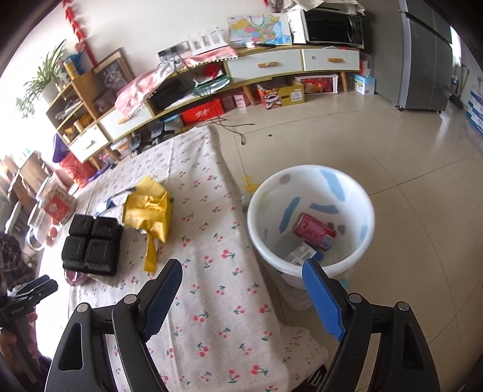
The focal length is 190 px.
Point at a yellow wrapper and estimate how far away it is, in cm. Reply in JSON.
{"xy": [146, 210], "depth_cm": 26.2}
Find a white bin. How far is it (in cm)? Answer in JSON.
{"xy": [322, 192], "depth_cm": 32.0}
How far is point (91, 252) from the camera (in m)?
0.223
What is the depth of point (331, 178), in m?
0.287
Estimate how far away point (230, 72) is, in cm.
87.9
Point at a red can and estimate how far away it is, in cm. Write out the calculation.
Location: (307, 228)
Endpoints: (307, 242), (320, 221)
Apparent size = √((320 − 307)² + (242 − 221)²) = 25 px
Actual size ≈ 5.0 cm
Depth = focal length × actual size ÷ apparent size = 190 × 5.0 ÷ 25 = 38.0 cm
